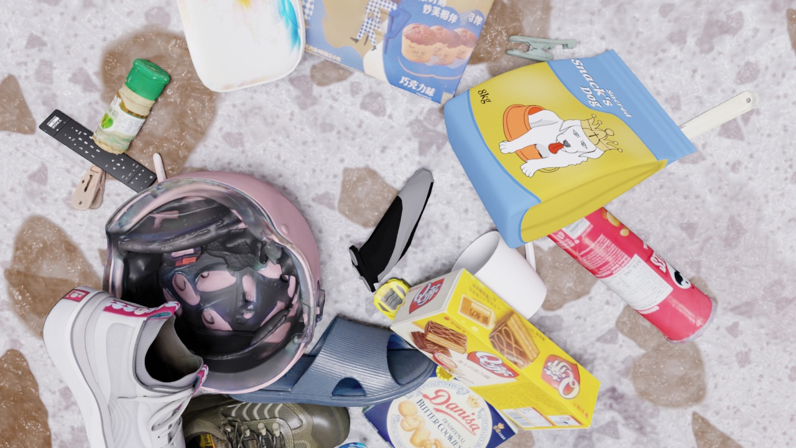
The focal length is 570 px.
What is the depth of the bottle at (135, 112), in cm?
65.7
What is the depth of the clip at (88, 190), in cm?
69.4
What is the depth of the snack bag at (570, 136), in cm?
59.5
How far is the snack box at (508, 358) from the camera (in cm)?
66.2
